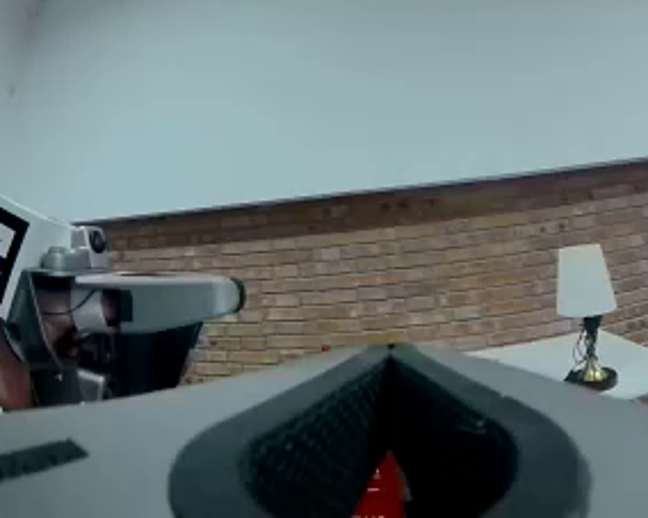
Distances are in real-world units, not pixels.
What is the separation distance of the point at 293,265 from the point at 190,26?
1.247 m

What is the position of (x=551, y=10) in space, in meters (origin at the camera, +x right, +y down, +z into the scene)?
(0.949, -1.054, 1.014)

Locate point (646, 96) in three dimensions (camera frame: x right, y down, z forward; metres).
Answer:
(1.332, -0.628, 0.927)

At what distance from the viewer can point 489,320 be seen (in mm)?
1267

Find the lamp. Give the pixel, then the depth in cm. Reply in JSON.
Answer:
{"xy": [585, 293], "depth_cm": 71.5}

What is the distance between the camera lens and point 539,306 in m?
1.212

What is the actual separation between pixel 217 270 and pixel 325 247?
0.496 metres

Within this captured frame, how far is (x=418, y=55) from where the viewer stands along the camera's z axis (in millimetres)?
1170

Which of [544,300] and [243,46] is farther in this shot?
[243,46]

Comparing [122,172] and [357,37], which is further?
[122,172]

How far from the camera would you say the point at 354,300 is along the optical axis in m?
1.403

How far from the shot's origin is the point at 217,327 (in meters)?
1.560

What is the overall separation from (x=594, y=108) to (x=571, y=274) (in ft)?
2.656

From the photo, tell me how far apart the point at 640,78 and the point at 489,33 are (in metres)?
0.715

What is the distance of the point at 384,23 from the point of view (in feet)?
3.933

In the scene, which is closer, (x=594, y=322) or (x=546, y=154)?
(x=594, y=322)

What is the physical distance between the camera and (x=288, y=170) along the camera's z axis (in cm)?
131.2

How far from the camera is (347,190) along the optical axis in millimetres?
1256
